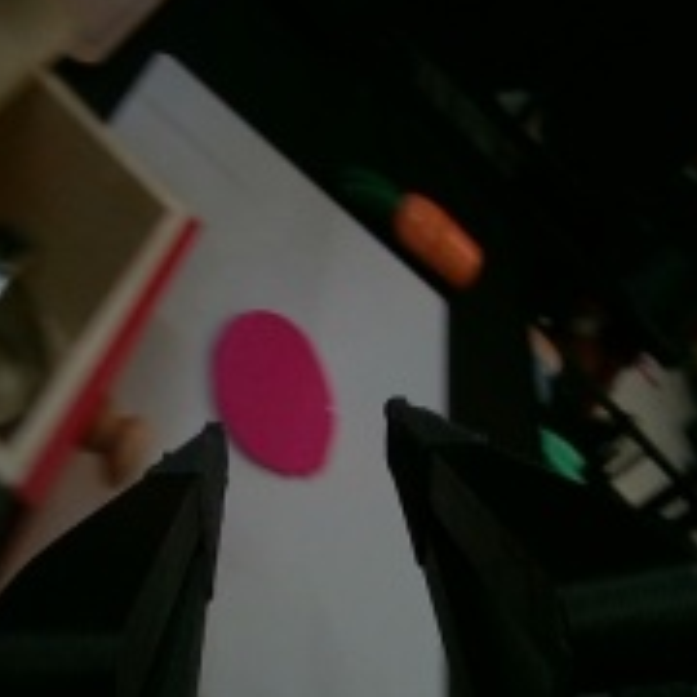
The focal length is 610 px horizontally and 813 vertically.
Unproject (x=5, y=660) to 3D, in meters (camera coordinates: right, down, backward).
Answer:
(-0.040, 0.027, -0.067)

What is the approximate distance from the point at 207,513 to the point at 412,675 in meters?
0.263

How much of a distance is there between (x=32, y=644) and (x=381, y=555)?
0.311m

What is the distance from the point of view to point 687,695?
0.075 meters

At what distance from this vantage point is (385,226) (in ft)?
1.738

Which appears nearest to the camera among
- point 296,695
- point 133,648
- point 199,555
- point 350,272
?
point 133,648

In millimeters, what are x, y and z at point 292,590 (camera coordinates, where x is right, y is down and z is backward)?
(-29, 94, -312)

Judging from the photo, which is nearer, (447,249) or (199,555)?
(199,555)

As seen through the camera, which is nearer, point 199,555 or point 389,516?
point 199,555

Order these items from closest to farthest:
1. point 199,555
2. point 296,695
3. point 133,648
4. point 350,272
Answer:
point 133,648 < point 199,555 < point 296,695 < point 350,272

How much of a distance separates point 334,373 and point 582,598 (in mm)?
332

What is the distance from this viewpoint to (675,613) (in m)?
0.076

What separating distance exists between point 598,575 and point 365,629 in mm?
277

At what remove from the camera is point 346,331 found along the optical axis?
1.418 ft

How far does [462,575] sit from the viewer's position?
0.119m

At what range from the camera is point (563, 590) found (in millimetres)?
76

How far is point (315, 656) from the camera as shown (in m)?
0.308

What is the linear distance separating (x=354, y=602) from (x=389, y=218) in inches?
10.62

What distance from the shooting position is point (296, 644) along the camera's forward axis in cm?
30.2

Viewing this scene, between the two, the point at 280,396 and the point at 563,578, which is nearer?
the point at 563,578

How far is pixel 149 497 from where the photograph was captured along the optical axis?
103 mm

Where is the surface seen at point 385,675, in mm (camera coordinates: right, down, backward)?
(20, 134, -334)

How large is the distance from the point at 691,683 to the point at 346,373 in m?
0.340
